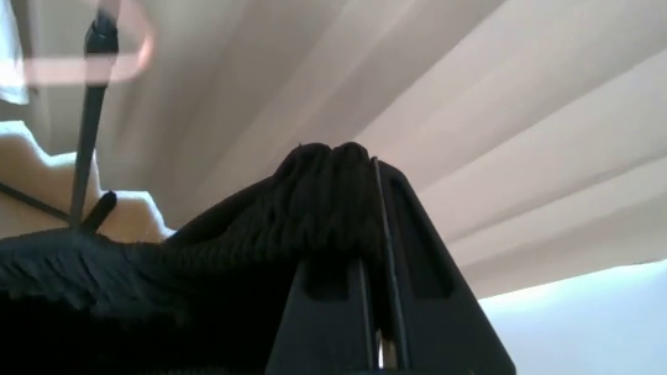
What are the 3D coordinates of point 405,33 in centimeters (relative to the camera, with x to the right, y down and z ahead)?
(10.0, -21.4, 56.2)

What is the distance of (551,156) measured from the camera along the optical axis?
64.6 centimetres

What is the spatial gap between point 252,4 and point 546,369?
947mm

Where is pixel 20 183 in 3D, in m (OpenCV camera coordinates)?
(-0.835, -0.012, 1.062)

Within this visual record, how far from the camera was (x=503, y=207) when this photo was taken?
2.565 feet

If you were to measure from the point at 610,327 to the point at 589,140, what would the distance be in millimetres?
458

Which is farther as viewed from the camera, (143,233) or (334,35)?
(143,233)

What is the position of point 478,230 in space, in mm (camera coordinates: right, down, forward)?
(312, 92, 868)

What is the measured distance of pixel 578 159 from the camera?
64.0cm

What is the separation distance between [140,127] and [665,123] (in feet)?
3.209

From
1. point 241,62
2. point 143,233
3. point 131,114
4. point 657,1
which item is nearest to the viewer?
point 657,1

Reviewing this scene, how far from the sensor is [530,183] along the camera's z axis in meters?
0.707

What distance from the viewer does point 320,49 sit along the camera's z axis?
2.017 ft

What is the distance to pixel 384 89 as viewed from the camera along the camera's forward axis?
2.095 feet

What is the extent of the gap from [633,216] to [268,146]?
2.300 feet

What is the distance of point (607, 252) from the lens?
0.825 m

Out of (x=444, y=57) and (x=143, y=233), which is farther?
(x=143, y=233)

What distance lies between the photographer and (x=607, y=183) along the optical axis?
66.7cm

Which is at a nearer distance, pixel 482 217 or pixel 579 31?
pixel 579 31

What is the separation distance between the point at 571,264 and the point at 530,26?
0.609 metres

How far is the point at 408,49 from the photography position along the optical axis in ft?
1.891

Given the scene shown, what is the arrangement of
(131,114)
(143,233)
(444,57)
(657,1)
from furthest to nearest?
(143,233), (131,114), (444,57), (657,1)

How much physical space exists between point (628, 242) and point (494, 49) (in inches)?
20.92
